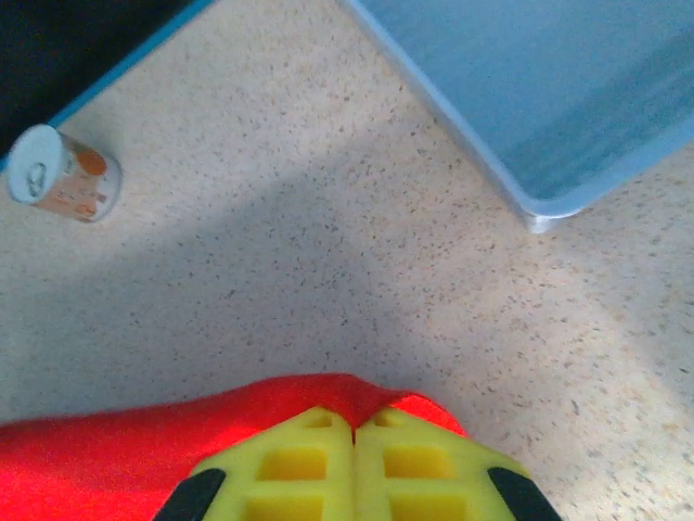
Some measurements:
camera to the point at <284, 74> distance pls
Report lengths in m.
Approx. 0.366 m.

Straight-line distance, the point at <301, 160> to the point at <59, 252>, in m?
Approx. 0.286 m.

At what distance from the camera does the point at <59, 252> appear, in m?
Approx. 0.434 m.

The point at <118, 266> and the point at <489, 278>: distance, in m?
Approx. 0.332 m.

depth from camera for the point at <154, 221>
Report lengths in m.
Approx. 0.392 m.

